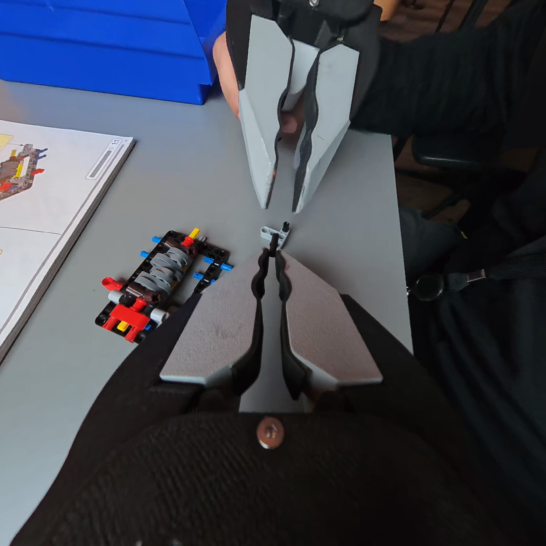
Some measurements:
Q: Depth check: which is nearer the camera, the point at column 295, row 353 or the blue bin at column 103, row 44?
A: The point at column 295, row 353.
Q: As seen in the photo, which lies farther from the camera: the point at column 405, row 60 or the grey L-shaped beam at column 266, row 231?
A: The farther one is the point at column 405, row 60.
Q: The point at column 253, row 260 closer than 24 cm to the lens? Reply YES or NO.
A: YES
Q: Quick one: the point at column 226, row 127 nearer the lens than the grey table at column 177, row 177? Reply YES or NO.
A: NO
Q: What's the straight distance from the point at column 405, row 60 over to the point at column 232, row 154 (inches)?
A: It comes to 8.0 in.
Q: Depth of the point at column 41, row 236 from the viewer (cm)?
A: It's about 18.7 cm away.
